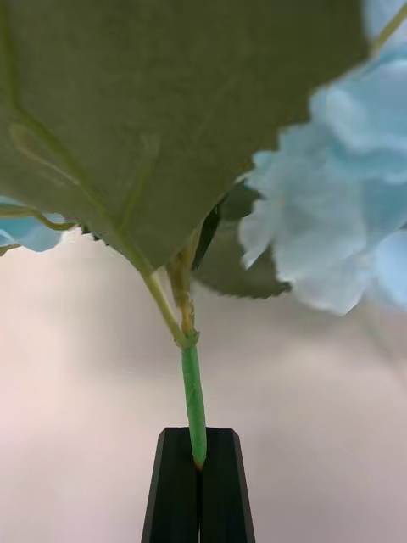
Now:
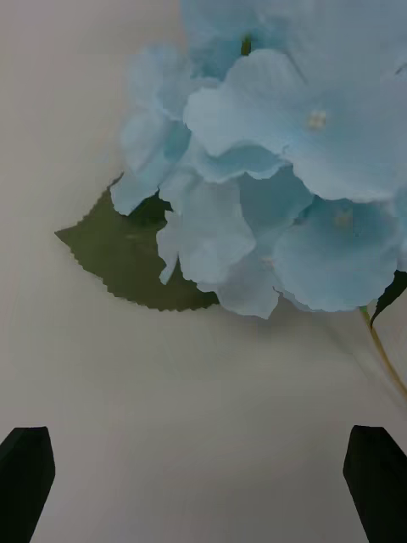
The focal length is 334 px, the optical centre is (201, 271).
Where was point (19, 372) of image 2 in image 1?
[77, 332]
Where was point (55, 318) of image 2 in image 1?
[118, 286]
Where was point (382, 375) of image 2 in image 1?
out of view
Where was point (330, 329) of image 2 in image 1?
[377, 338]
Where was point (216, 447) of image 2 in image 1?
[251, 434]
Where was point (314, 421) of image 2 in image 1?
[348, 424]
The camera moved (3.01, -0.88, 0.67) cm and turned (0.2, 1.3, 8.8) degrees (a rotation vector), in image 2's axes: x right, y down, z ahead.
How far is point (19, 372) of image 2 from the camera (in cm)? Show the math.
Same point in image 1: (77, 332)
Lens distortion: small
Corrected for the turn = (77, 332) rotated by (-0.2, -1.3, -8.8) degrees = (79, 353)
Shift in x = 79 - 19 = 60 px
Pixels from centre = 79 - 201 = -122 px
Depth = (focal length · move right - pixels from centre · move ahead) / shift = (334 · 3.01 - (-122) · 0.67) / 60 = (1005.34 - (-81.74)) / 60 = 1087.08 / 60 = 18.1 cm
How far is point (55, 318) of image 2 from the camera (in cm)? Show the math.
Same point in image 1: (118, 286)
Lens distortion: small
Corrected for the turn = (118, 286) rotated by (-0.2, -1.3, -8.8) degrees = (113, 300)
Shift in x = 113 - 55 = 58 px
Pixels from centre = 113 - 201 = -88 px
Depth = (focal length · move right - pixels from centre · move ahead) / shift = (334 · 3.01 - (-88) · 0.67) / 58 = (1005.34 - (-58.96)) / 58 = 1064.3 / 58 = 18.3 cm
